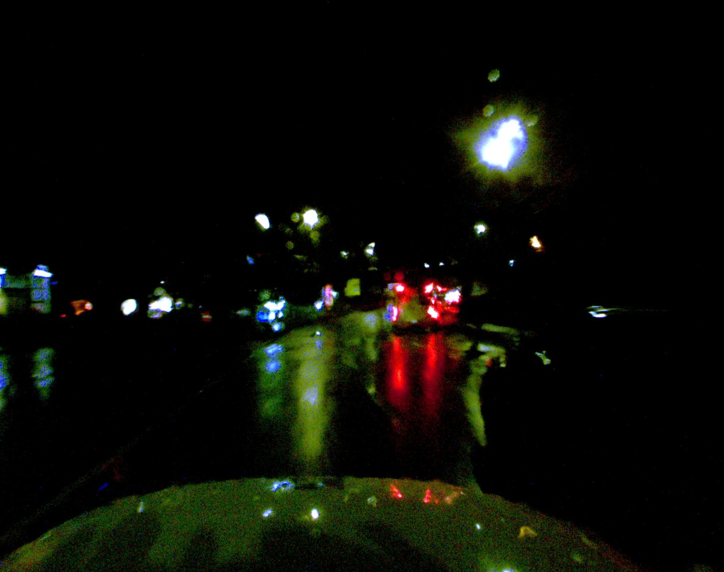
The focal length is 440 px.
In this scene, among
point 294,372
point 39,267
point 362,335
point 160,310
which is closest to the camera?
point 294,372

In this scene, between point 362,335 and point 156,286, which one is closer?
point 156,286

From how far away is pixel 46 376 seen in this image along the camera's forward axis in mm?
9109

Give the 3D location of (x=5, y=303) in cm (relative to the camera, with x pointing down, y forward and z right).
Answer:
(146, 3569, -3223)

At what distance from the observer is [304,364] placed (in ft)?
37.9

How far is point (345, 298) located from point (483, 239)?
175ft

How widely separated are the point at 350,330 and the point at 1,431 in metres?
72.5

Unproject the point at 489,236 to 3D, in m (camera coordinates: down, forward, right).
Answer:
(-2.55, 24.59, 6.64)

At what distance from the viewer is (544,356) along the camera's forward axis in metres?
4.18

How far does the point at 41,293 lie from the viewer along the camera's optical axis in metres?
40.9

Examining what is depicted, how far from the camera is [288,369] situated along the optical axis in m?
10.7

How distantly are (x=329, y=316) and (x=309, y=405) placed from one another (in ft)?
231

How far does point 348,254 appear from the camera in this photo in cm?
7690

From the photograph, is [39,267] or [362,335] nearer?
[39,267]

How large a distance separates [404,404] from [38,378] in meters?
8.17

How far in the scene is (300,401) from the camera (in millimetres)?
7045

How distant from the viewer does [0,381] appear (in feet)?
26.8

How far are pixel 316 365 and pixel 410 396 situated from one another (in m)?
4.14

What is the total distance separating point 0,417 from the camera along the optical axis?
5514 millimetres

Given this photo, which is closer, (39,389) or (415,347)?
(39,389)

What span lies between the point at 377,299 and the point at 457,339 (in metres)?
53.6

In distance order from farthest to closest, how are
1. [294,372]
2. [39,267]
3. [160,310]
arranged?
[160,310] → [39,267] → [294,372]

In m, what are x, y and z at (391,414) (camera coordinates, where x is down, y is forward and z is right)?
(1.83, 6.32, 0.40)
